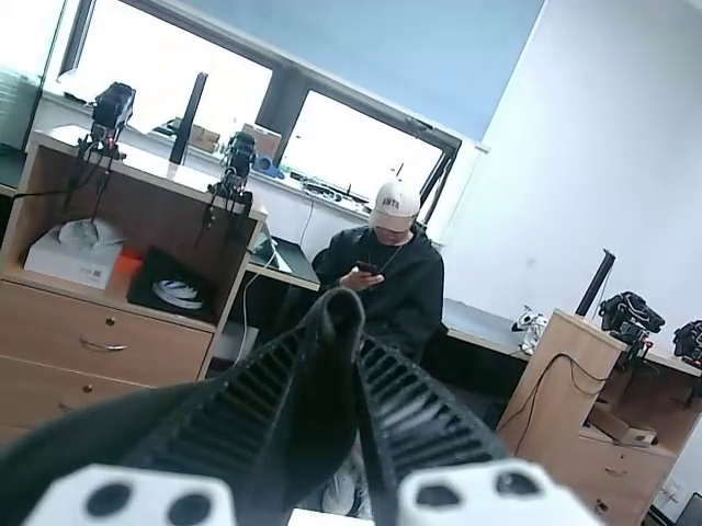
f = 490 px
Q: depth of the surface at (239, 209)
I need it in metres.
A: 1.423 m
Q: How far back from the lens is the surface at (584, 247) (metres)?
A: 2.864 m
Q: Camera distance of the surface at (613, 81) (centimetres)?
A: 264.2 cm
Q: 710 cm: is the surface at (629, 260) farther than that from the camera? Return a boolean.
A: false
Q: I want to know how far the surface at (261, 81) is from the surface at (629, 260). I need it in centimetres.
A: 228.5 cm
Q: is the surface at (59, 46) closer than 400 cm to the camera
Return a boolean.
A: true
